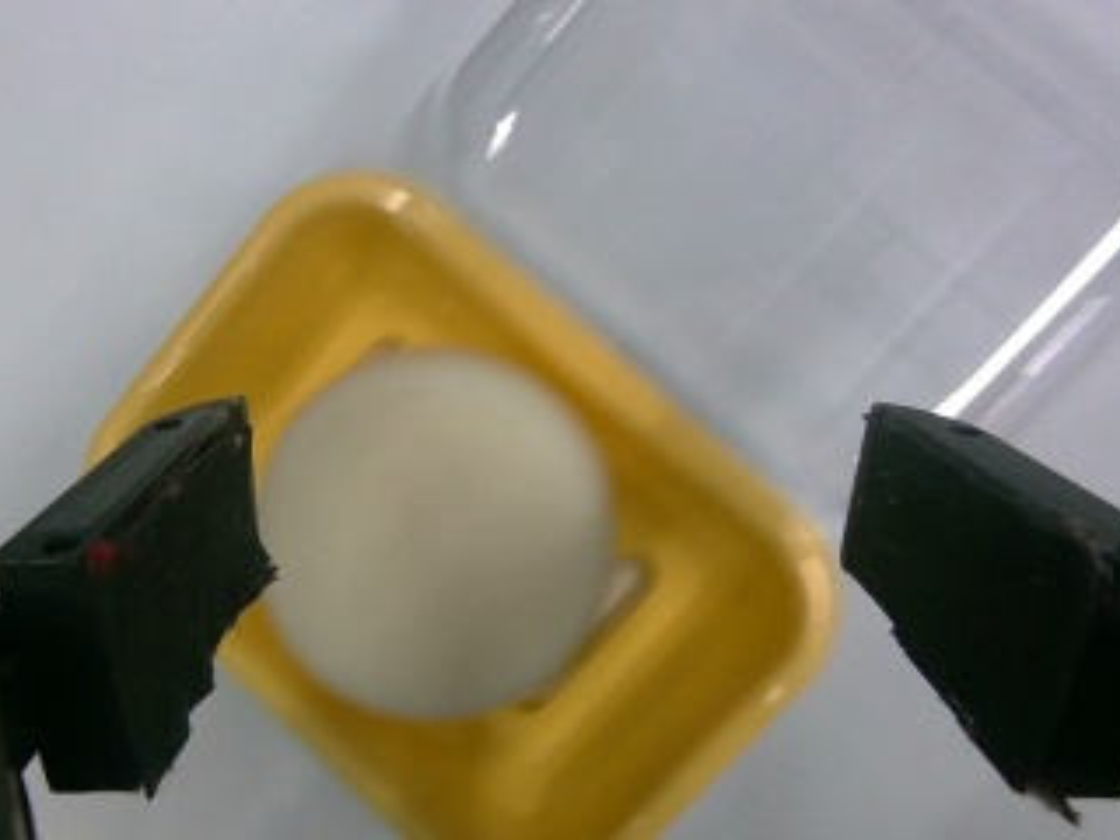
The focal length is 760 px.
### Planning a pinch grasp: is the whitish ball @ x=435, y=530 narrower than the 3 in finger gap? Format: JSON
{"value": true}

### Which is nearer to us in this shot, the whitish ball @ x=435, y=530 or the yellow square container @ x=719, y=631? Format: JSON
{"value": "whitish ball"}

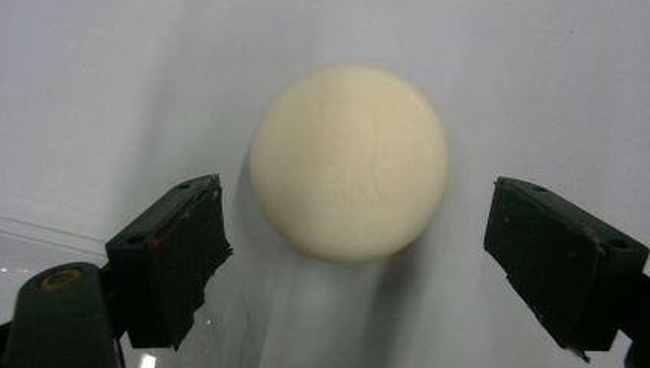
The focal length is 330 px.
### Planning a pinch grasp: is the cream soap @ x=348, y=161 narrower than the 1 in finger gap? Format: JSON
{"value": false}

